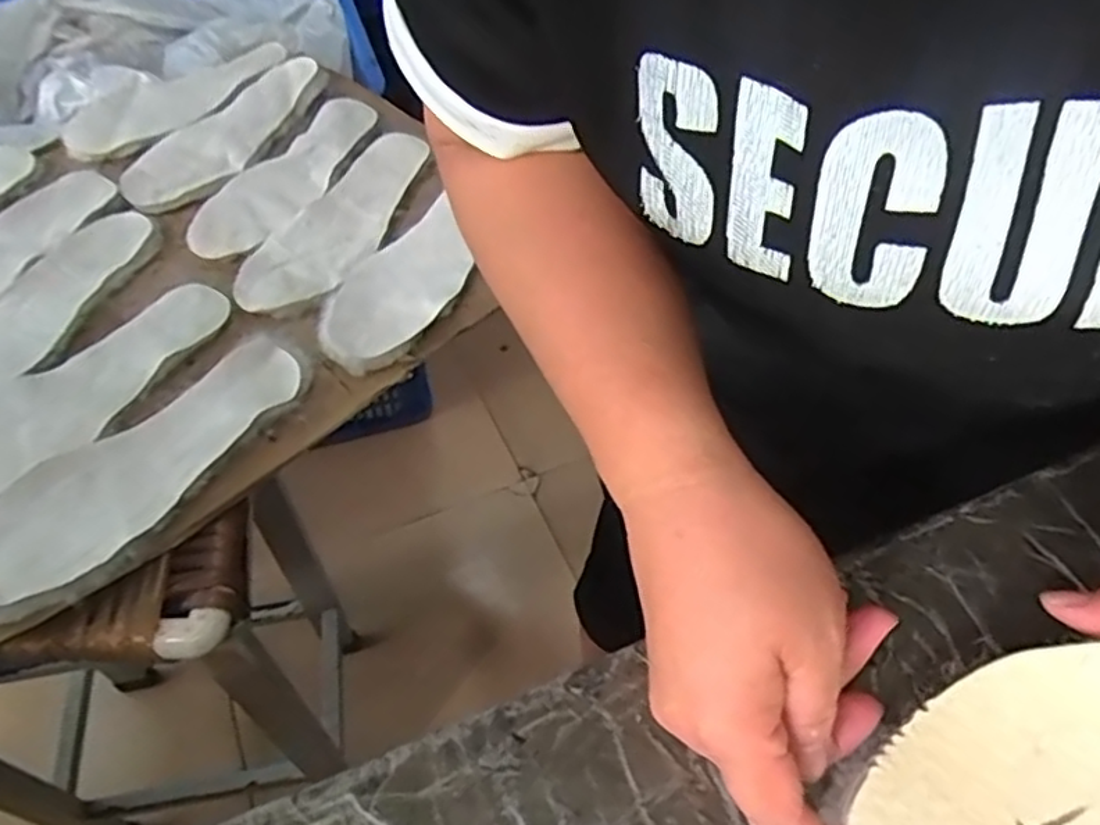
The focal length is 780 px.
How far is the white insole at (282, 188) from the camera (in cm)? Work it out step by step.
Endpoints: (197, 255), (371, 108)
Physical span ~ 22.4 cm
Span in pixels = sqrt((371 - 197)**2 + (255 - 108)**2) = 228 px
Distance from the camera = focal length * physical span / span in pixels = 780 * 22.4 / 228 = 76.6 cm
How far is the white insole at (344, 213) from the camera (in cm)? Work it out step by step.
Endpoints: (246, 311), (427, 144)
Physical span ~ 22.8 cm
Span in pixels = sqrt((427 - 246)**2 + (311 - 144)**2) = 246 px
Distance from the camera = focal length * physical span / span in pixels = 780 * 22.8 / 246 = 72.3 cm
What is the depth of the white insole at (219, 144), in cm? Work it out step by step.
Endpoints: (123, 196), (319, 69)
Physical span ~ 24.3 cm
Span in pixels = sqrt((319 - 123)**2 + (196 - 69)**2) = 234 px
Distance from the camera = focal length * physical span / span in pixels = 780 * 24.3 / 234 = 81.0 cm
